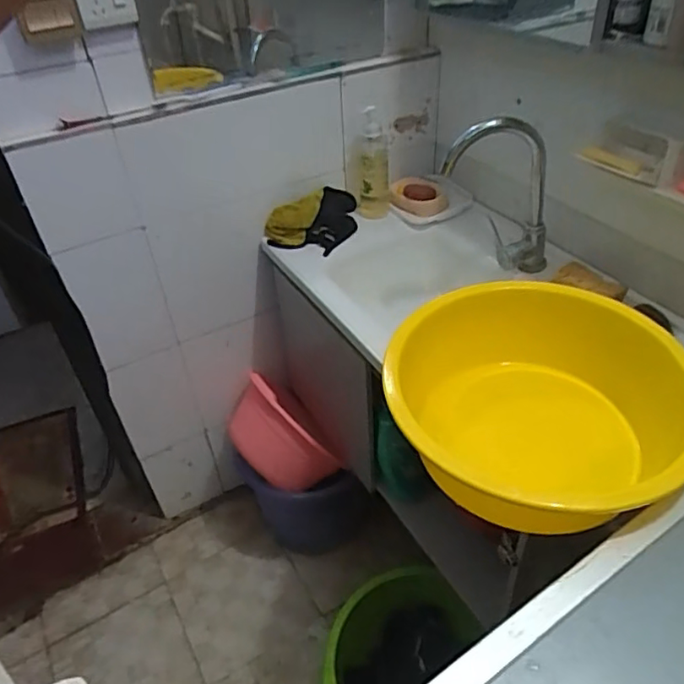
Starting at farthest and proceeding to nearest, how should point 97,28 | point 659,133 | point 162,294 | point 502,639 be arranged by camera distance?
1. point 162,294
2. point 97,28
3. point 659,133
4. point 502,639

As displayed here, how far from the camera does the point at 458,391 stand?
0.859 meters

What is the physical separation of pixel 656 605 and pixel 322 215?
861 millimetres

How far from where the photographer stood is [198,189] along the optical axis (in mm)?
1134

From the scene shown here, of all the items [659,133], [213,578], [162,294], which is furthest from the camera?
[213,578]

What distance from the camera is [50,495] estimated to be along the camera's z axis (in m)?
1.687

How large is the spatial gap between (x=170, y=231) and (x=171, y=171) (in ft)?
0.401

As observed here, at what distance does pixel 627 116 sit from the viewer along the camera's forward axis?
0.815 m

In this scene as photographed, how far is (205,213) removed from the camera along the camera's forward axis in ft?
3.819

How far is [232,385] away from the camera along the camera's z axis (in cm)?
138.2

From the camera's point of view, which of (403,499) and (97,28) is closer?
(97,28)

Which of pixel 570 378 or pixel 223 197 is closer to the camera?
pixel 570 378

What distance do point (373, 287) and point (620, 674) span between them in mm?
802

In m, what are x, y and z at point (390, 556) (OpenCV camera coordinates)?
(0.118, 0.521, 1.411)

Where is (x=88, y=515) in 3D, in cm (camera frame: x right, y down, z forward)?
(-69.9, 47.8, 160.1)

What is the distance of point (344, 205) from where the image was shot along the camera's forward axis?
1.235 meters

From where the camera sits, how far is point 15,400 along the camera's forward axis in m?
1.912

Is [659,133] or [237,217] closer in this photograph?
[659,133]

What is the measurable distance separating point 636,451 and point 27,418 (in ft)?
5.832

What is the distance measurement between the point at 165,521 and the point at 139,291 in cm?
68.4

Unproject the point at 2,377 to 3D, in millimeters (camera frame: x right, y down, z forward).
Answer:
(-1151, 119, 1968)

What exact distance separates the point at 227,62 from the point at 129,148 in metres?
1.094

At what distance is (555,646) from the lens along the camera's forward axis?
530mm
